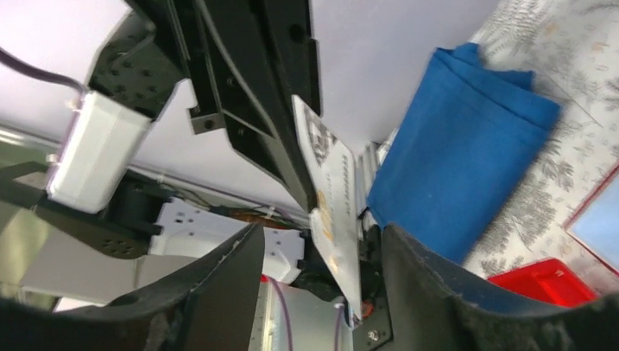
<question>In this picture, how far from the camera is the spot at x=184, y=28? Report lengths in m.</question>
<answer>0.181 metres</answer>
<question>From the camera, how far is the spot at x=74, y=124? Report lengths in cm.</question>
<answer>34.1 centimetres</answer>
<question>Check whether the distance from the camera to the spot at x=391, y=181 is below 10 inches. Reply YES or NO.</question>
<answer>NO</answer>
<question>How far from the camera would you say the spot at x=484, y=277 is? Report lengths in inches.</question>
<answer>15.9 inches</answer>
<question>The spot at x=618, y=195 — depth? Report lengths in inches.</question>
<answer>12.0 inches</answer>
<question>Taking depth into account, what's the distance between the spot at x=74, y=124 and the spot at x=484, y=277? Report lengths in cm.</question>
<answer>44.0 centimetres</answer>
